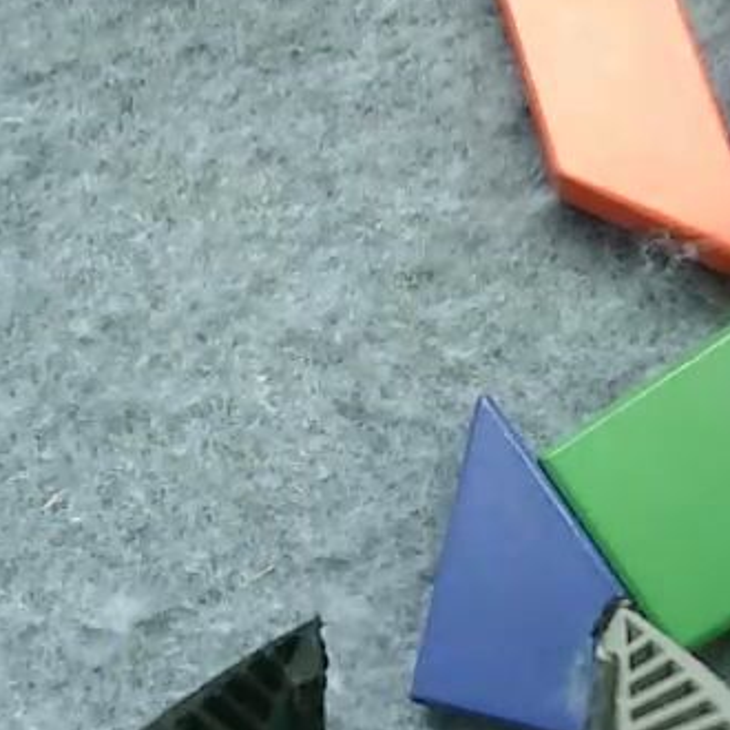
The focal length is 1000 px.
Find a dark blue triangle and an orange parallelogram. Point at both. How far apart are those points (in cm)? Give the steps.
Dark blue triangle: at (525, 582), depth ≈ 14.1 cm
Orange parallelogram: at (638, 151), depth ≈ 14.8 cm
Difference across the image ≈ 6.6 cm
Depth difference = 14.8 - 14.1 = 0.7 cm
Straight-line distance = √(difference across the image² + depth difference²) = √(6.6² + 0.7²) = 6.6 cm
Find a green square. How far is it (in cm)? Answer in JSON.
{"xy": [713, 483], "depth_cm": 13.7}
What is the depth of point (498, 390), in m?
0.16
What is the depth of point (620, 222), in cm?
15.2
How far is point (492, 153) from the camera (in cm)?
16.5
